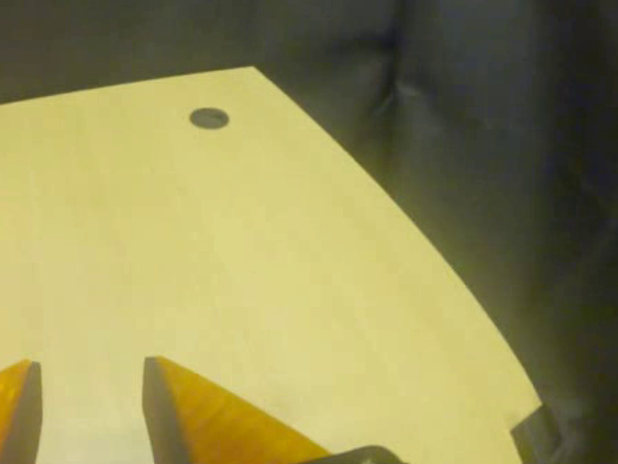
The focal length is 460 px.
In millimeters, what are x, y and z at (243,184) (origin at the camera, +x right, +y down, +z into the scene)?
(-72, -60, 486)

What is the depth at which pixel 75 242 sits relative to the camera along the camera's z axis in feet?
1.225

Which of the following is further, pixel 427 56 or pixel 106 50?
pixel 427 56

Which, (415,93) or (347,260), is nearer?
(347,260)

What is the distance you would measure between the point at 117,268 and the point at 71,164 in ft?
0.627

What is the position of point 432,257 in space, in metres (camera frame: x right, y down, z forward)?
(0.132, 0.032, 0.453)

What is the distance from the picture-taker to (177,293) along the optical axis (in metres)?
0.359

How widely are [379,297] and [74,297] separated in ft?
0.877

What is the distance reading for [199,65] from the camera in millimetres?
673

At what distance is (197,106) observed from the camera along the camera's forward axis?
1.970 feet

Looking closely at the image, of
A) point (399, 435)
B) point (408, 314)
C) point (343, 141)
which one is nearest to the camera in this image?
point (399, 435)

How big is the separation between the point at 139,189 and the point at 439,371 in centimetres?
36.6

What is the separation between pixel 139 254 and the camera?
381 millimetres

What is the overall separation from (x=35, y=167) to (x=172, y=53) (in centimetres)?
32.5

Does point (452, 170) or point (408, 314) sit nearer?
point (408, 314)

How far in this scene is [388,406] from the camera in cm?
32.6

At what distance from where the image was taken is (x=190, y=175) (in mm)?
483

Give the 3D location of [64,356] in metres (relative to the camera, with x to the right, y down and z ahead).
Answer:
(-0.172, 0.113, 0.289)

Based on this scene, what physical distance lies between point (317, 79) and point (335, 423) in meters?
0.638

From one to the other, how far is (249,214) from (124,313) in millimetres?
175

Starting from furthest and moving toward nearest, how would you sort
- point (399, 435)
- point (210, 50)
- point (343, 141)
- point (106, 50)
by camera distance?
point (343, 141)
point (210, 50)
point (106, 50)
point (399, 435)

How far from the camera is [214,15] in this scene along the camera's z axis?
62.1 cm

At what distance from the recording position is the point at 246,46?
692mm
